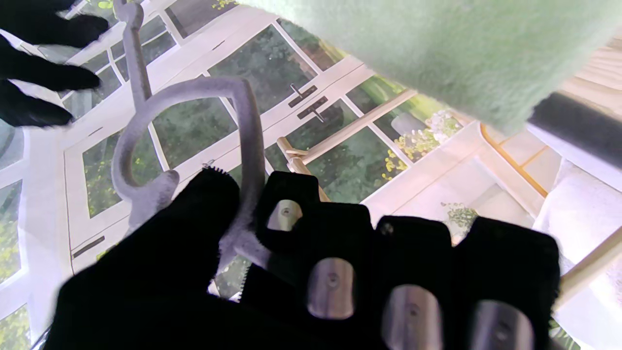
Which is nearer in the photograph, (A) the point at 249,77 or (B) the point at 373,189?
(B) the point at 373,189

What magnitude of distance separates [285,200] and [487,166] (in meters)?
0.508

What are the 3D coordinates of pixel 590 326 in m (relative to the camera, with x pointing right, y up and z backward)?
(0.394, -0.218, -0.374)

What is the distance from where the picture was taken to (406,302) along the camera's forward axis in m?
0.060

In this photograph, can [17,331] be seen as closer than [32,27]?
No

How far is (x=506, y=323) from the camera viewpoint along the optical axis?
0.056m

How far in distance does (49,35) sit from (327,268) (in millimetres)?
272

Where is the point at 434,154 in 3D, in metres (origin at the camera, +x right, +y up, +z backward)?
(0.217, 0.040, -0.495)

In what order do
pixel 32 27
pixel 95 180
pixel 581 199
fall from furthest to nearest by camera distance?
pixel 95 180 > pixel 581 199 > pixel 32 27

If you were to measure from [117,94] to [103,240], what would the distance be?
0.412 m

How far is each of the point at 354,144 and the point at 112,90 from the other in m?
0.690

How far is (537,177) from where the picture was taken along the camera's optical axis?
0.467 metres

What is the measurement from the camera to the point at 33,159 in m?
0.651

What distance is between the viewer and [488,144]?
1.635ft

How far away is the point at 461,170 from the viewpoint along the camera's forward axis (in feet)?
1.577

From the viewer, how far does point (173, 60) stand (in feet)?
2.301

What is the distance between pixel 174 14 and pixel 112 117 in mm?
347

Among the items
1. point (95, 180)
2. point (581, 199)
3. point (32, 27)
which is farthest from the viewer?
point (95, 180)

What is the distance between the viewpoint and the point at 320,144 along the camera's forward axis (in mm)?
385

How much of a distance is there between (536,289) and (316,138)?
48.5 centimetres

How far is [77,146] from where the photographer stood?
0.654 m

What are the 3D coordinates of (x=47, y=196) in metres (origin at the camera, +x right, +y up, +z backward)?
(-0.617, -0.046, -0.595)

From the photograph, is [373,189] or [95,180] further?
[95,180]
